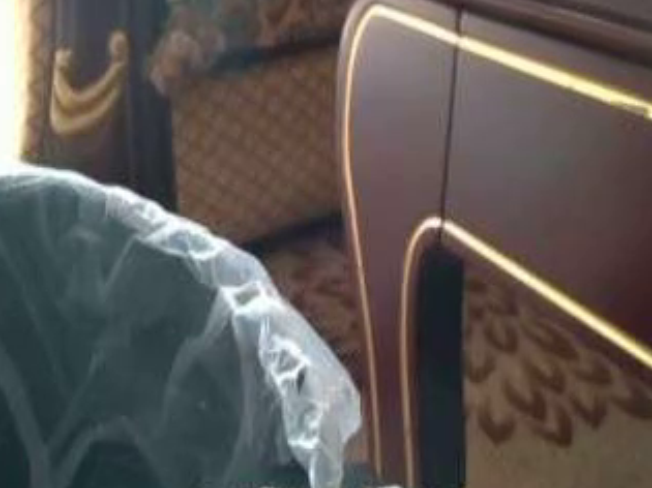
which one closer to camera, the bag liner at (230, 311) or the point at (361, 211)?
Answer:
The bag liner at (230, 311).
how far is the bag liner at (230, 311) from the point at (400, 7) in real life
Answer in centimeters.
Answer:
28.3 cm.
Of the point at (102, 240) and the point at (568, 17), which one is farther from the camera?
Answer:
The point at (568, 17).
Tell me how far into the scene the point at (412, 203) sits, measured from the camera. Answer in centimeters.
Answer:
48.4 cm.
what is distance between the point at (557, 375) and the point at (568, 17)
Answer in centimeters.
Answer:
59.8 cm.
